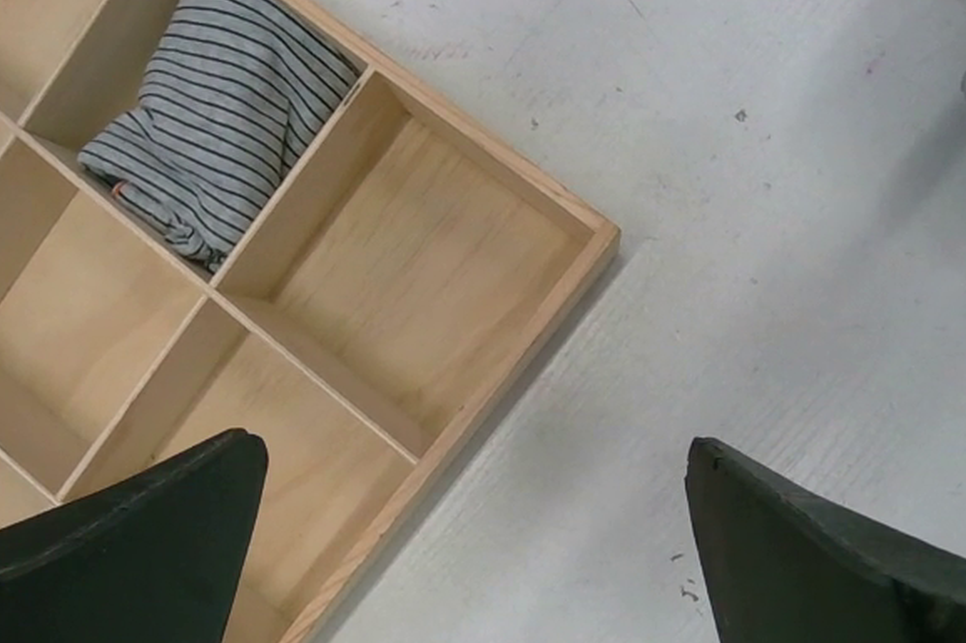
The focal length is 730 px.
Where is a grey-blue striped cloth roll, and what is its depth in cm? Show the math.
Pixel: (218, 109)
Edge pixels: (137, 214), (288, 10)
Size in the image = √((288 − 137)² + (214 − 10)²) = 254 px
True size ≈ 10.3 cm
Distance from the camera = focal length × true size ÷ size in the image = 730 × 10.3 ÷ 254 = 29.6 cm
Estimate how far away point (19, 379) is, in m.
0.345
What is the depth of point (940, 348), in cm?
28.8
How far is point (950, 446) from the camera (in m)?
0.287
